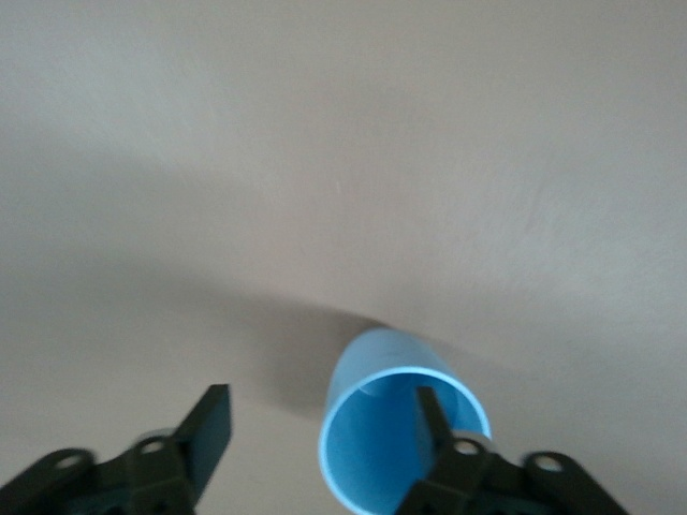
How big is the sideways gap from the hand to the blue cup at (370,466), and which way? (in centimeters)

right: 2.3

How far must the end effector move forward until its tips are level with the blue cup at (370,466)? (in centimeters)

4.9

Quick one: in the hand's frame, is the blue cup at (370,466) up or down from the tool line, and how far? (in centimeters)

down: 4.9

